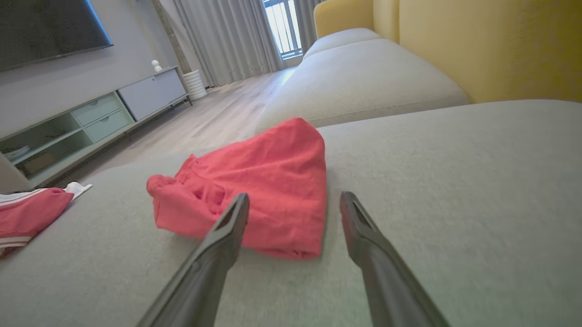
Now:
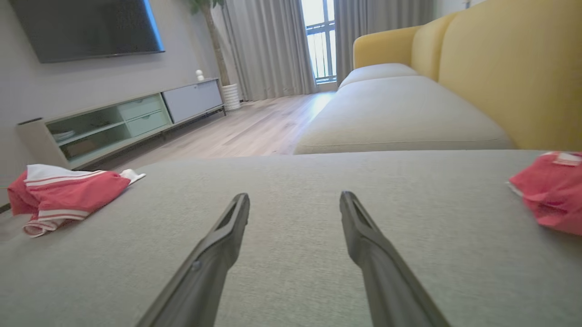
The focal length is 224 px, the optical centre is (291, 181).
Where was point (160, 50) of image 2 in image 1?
[108, 44]
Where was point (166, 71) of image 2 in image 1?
[119, 66]
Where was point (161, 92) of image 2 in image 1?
[116, 90]
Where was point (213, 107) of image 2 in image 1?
[177, 98]
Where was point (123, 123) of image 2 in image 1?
[81, 130]
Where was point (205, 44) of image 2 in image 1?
[157, 30]
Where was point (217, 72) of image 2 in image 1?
[175, 60]
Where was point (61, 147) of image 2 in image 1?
[17, 166]
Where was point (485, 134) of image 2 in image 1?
[440, 92]
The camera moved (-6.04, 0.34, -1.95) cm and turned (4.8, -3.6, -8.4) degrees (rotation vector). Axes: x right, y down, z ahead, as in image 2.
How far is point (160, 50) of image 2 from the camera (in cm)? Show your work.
In image 1: (108, 44)
Lens distortion: too large to triangulate
Depth by eye ≈ 247.2 cm
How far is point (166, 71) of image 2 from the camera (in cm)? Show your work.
In image 1: (119, 66)
Lens distortion: small
Corrected for the turn = (119, 66) rotated by (-4.8, 3.6, 8.4) degrees = (162, 72)
Parallax in x = 162 - 166 = -4 px, too small to triangulate
Depth by eye ≈ 266.1 cm
